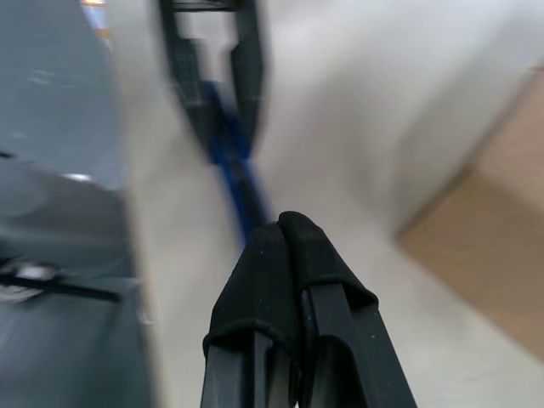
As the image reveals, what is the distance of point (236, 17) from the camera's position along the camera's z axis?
5.34 inches

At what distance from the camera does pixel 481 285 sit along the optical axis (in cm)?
12.9

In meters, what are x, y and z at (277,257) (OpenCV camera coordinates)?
(0.002, 0.011, 0.070)

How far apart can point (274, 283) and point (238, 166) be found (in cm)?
8.0

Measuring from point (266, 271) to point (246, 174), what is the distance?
7.2 cm

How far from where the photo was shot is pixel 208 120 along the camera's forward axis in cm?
13.5

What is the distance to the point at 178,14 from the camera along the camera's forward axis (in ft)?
0.42

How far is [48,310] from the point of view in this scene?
779mm

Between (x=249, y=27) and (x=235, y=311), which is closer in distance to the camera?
(x=235, y=311)

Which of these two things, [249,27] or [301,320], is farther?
[249,27]

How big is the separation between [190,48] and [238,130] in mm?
37

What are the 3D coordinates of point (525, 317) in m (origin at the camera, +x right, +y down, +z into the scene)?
(0.095, 0.042, 0.123)

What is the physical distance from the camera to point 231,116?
0.14 meters

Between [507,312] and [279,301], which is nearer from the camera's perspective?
[279,301]

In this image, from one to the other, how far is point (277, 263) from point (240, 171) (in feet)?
0.23

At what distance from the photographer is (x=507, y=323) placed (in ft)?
0.43

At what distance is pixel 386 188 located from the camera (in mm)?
176

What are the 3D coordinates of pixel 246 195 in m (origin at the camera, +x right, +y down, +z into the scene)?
(-0.008, -0.003, 0.126)

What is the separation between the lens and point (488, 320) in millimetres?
141

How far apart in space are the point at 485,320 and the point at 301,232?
0.12 m
